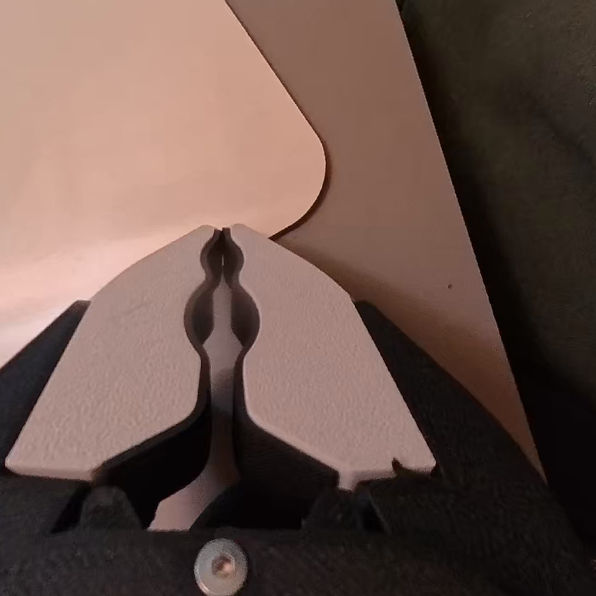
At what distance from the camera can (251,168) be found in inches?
5.84

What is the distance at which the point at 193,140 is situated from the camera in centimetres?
15.1

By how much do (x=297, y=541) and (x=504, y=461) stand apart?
0.115 ft

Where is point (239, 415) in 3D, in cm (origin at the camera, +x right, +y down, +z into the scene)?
(-1.0, 1.9, 7.4)

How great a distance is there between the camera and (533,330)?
0.444 feet

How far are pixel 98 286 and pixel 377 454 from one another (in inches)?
4.58

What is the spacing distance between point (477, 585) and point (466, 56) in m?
0.138

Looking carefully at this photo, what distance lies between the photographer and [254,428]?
72 mm

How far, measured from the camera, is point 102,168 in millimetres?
154

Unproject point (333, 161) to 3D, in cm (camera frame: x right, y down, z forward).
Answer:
(1.0, -4.5, 14.7)

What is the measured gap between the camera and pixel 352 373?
84 millimetres

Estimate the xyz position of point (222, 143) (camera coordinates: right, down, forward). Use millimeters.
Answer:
(-27, -54, 150)

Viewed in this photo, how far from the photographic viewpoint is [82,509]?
0.189ft

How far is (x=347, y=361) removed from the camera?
3.37 inches

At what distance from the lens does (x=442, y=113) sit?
0.490ft
